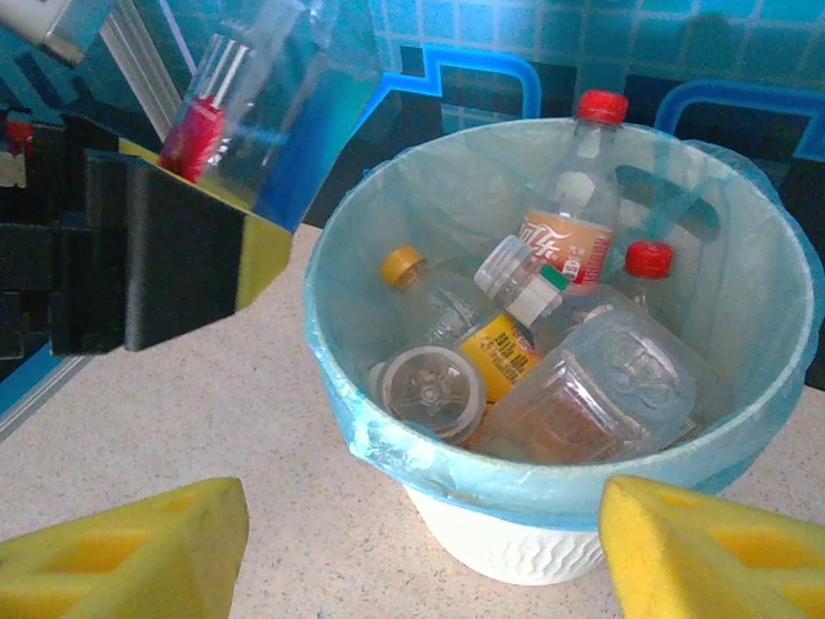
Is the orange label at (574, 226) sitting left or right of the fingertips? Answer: The answer is right.
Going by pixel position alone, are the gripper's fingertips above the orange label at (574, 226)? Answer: No.
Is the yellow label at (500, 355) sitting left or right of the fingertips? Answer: The answer is right.
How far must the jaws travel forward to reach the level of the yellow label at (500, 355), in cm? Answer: Approximately 20.2 centimetres.
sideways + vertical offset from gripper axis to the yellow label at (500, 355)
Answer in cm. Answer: Shift 5.1 centimetres right and 8.9 centimetres down.
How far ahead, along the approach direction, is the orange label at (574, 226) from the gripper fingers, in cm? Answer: 25.0 centimetres.
